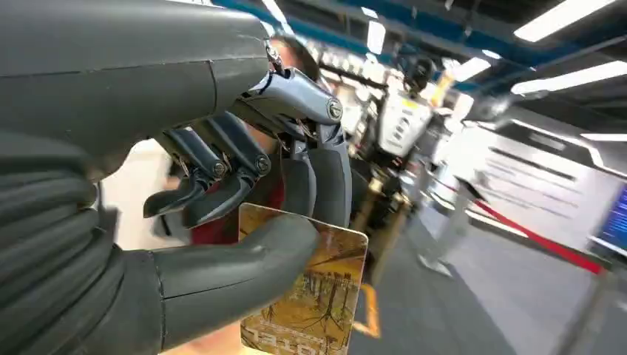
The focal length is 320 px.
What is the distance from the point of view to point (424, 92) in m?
1.983

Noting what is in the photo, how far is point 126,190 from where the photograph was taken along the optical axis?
457mm

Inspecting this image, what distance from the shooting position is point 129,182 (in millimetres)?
455

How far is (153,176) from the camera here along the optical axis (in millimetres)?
504

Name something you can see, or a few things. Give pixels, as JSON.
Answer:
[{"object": "brownish card", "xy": [310, 296]}]
